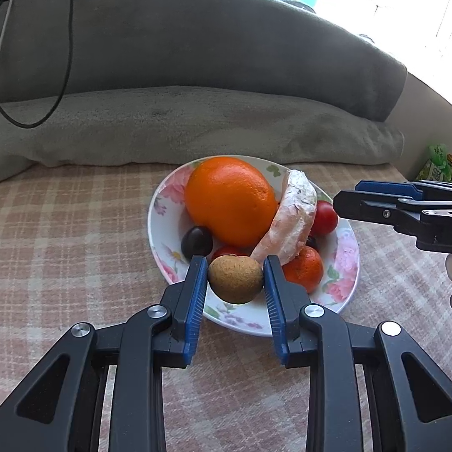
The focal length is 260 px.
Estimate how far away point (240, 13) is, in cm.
22.8
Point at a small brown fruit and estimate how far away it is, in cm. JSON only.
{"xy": [235, 280], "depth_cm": 11.0}
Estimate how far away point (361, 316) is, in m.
0.193
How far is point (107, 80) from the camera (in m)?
0.228
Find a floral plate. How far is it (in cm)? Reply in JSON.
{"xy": [345, 253], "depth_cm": 21.0}
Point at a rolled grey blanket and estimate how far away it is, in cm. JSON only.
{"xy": [157, 120], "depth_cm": 23.9}
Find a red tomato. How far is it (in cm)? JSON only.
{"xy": [325, 218], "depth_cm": 21.3}
